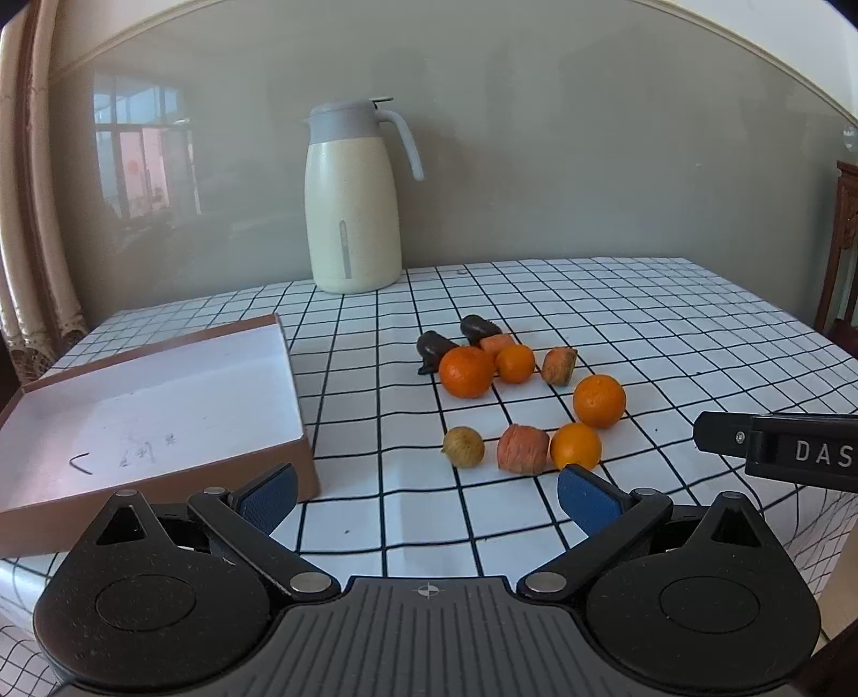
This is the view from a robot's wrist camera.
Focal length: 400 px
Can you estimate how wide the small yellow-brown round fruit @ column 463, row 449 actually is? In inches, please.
Close to 1.0 inches.
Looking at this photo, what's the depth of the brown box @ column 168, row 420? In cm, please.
Looks like 29.4 centimetres.
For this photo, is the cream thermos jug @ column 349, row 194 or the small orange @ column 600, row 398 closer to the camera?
The small orange is closest.
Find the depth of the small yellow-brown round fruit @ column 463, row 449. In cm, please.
Depth: 23.6 centimetres.
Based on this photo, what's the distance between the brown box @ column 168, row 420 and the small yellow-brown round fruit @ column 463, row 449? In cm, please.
It comes to 25.4 centimetres.
